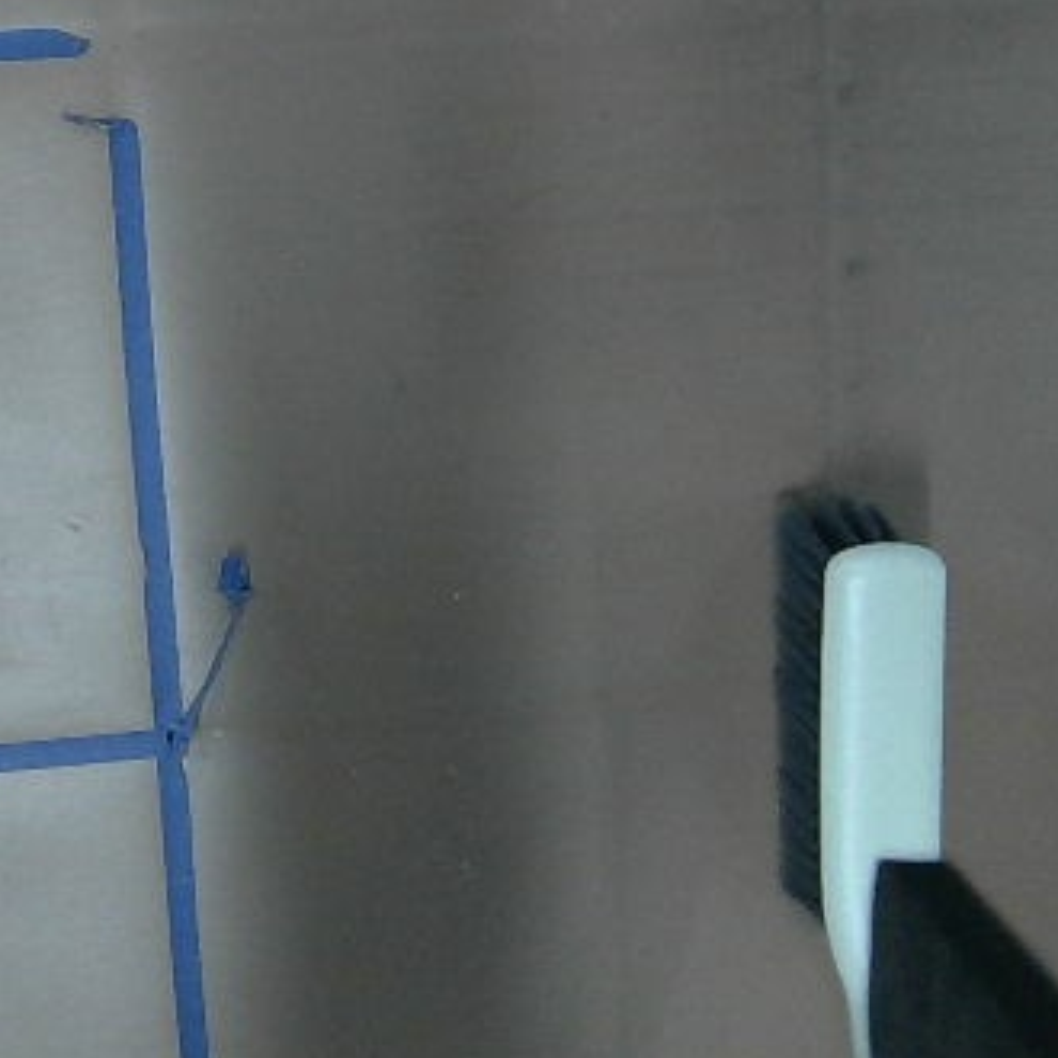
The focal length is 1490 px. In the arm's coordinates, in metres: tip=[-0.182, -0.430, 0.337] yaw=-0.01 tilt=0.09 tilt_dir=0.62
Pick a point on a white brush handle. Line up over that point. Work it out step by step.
White brush handle: pixel (886, 591)
Going straight down, the gripper lands at: (281, 469)
Error right in the image ≈ 0.187 m
Error up in the image ≈ -0.037 m
Image right, in the arm's axes = (cos(yaw), sin(yaw)) = (cos(-0.01), sin(-0.01)) = (1.000, -0.010)
Image up, in the arm's axes = (-sin(yaw), cos(yaw)) = (0.010, 1.000)
Move = error right × image right + error up × image up = 0.187 × (1.000, -0.010) + (-0.037) × (0.010, 1.000) = (0.187, -0.039) m
Target = tip + move = (-0.182, -0.430) + (0.187, -0.039) = (0.005, -0.469) m
Length of the move = √(0.187² + (-0.039)²) = 0.191 m
Lined up before moving (within 0.02 m)? 0.191 ≥ 0.02, so no
